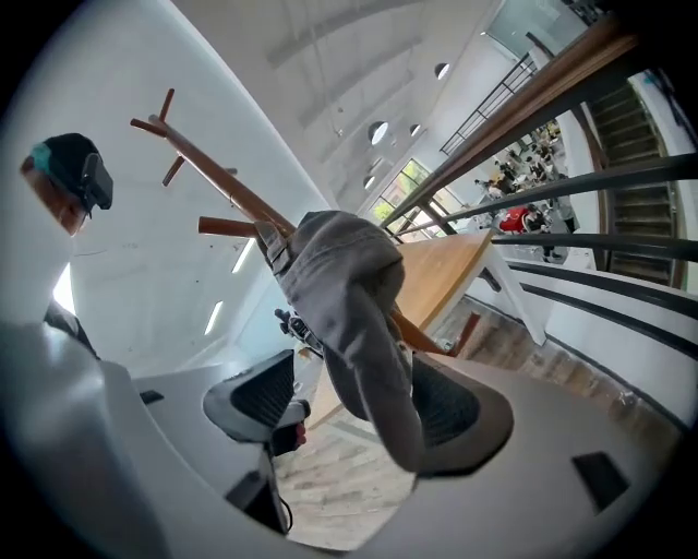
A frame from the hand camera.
the spot at [239, 289] further from lens than the spot at [353, 171]
No
How far is the spot at [204, 242] from me, looking through this camera?
2.20 m
How far off is the spot at [384, 163] from whoever took this picture?
4.32 m
What is the depth value of the spot at [236, 284]?
3.34 m
Q: distance between the spot at [390, 141] and the spot at [353, 171]?
1.51 m
How far off is the spot at [243, 299] from whoever took this picture?
3.68 m
